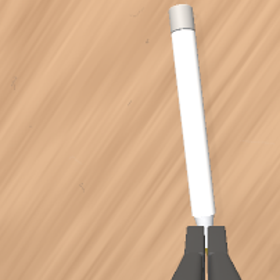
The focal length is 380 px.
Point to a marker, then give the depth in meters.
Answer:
(193, 115), 0.214 meters

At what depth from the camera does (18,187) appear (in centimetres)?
25.0

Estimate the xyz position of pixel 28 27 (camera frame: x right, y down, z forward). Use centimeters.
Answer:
(-6.6, -6.8, 25.1)

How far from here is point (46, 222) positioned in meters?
0.24

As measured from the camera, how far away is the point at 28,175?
249 mm

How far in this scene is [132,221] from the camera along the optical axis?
0.23 metres

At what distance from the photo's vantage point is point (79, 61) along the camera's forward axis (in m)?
0.24

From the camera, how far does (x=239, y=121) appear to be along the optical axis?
222 mm

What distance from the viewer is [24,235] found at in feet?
0.81

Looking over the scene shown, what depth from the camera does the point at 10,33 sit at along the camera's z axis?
0.25m
